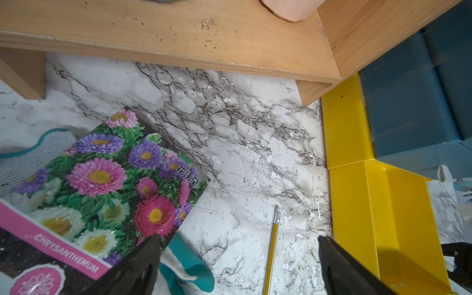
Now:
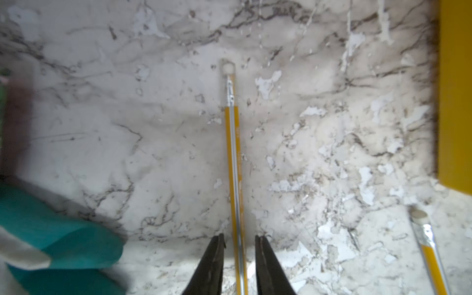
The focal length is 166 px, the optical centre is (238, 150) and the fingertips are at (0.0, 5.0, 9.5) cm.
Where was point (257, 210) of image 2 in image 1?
[275, 277]
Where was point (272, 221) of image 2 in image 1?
[280, 286]
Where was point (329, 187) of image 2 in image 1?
[302, 272]
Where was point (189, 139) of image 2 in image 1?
[257, 231]
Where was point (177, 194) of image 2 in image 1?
[244, 257]
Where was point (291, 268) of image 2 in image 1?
out of view
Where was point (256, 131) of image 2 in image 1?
[281, 236]
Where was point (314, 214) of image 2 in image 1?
[296, 286]
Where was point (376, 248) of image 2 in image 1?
out of view
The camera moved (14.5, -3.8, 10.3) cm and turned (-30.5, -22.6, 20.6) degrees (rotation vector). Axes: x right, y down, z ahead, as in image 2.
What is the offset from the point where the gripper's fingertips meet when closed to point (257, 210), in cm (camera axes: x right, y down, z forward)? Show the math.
In image 1: (275, 277)
Lens distortion: small
With the camera's turn undone = (275, 277) rotated by (30.5, 22.6, -20.6) degrees = (367, 152)
Parallax in x = 367 - 257 = 110 px
Pixels from centre = 367 - 238 = 129 px
Depth = (focal length * move right - pixels from centre * move ahead) / parallax = (166 * 14.5 - 129 * 10.3) / 110 = (2407 - 1328.7) / 110 = 1078.3 / 110 = 9.8 cm
Right of the camera: about 1.1 cm
Down from the camera: about 3.3 cm
Offset = (right, down, depth) - fingertips = (1.1, 3.3, 9.8) - (0.0, 5.0, 9.5) = (1.1, -1.7, 0.3) cm
If I closed now, would that point be between the fingertips? maybe
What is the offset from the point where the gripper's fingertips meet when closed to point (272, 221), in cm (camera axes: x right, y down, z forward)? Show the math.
In image 1: (280, 286)
Lens distortion: small
With the camera's turn undone = (280, 286) rotated by (30.5, 22.6, -20.6) degrees = (374, 158)
Parallax in x = 374 - 272 = 102 px
Pixels from centre = 374 - 238 = 136 px
Depth = (focal length * move right - pixels from centre * move ahead) / parallax = (166 * 14.5 - 136 * 10.3) / 102 = (2407 - 1400.8) / 102 = 1006.2 / 102 = 9.9 cm
Right of the camera: about 2.0 cm
Down from the camera: about 4.0 cm
Offset = (right, down, depth) - fingertips = (2.0, 4.0, 9.9) - (0.0, 5.0, 9.5) = (2.0, -1.0, 0.4) cm
If I closed now, would that point be between the fingertips? maybe
